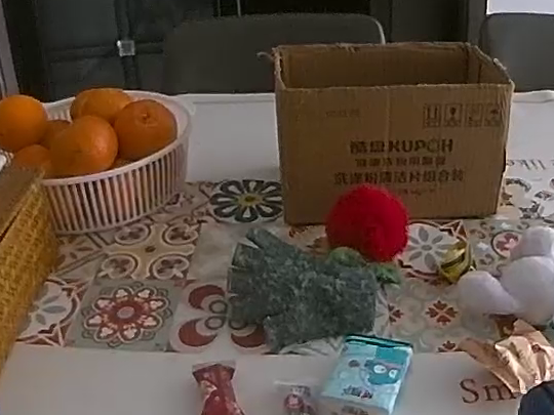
Operator: To carry the white plush toy over to the red pom-pom ball, should the arm head toward the left side of the frame?
Robot: yes
Operator: If the arm was aimed at the white plush toy but stopped at the red pom-pom ball, on which side of its target did it miss, left or right?
Robot: left
